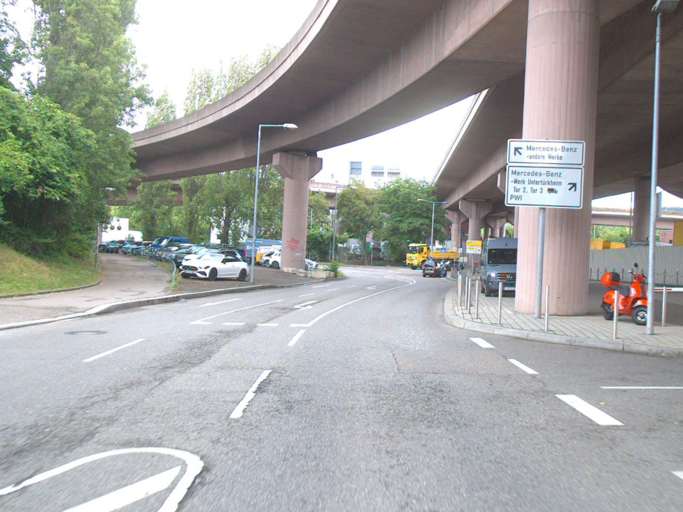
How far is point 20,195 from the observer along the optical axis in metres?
24.9

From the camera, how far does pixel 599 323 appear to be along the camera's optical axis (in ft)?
55.1

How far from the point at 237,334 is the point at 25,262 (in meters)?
13.4

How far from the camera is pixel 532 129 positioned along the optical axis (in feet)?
63.7

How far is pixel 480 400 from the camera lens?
25.9 ft

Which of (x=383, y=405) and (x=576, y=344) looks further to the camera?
(x=576, y=344)

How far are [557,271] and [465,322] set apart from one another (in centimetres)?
389

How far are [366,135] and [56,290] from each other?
94.1 feet

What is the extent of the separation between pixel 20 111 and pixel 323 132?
1006 inches

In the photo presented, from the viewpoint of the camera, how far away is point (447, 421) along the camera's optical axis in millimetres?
6806

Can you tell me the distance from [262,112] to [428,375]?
45.8 meters

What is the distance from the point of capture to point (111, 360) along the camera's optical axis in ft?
35.5

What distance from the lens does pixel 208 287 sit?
3194cm

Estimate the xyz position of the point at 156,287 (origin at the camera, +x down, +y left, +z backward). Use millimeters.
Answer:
(1239, 7803, -30265)

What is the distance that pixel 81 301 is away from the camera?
21.7 m

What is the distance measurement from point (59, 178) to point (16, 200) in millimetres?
1629

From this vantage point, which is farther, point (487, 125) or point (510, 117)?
point (487, 125)

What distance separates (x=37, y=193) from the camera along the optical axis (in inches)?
1002

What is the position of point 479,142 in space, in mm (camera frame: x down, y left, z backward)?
(-10530, -13405, -68362)

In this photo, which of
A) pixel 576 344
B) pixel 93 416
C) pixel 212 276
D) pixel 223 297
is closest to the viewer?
pixel 93 416

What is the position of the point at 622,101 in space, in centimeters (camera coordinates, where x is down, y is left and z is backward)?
(-745, -1425, -3515)

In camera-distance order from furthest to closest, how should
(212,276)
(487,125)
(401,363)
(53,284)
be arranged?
(487,125), (212,276), (53,284), (401,363)

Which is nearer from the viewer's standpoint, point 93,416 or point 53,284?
point 93,416
